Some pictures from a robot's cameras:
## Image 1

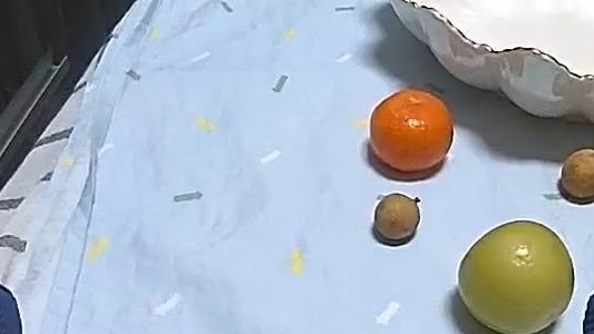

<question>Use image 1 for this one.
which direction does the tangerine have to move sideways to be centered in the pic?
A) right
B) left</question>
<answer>B) left</answer>
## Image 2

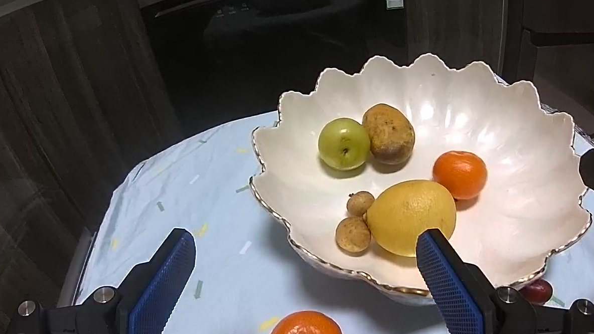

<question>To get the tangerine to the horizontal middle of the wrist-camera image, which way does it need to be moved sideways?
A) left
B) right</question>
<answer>A) left</answer>
